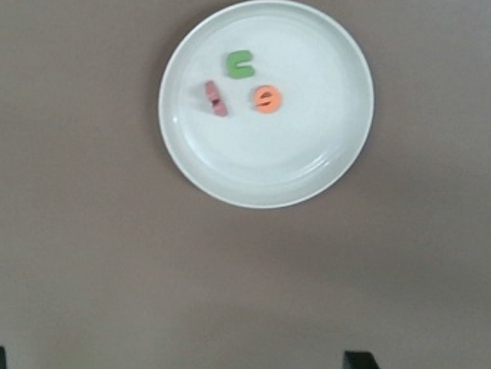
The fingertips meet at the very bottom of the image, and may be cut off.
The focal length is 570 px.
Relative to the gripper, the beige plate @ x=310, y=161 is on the right.
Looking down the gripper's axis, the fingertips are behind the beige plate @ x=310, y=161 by 15.9 inches.
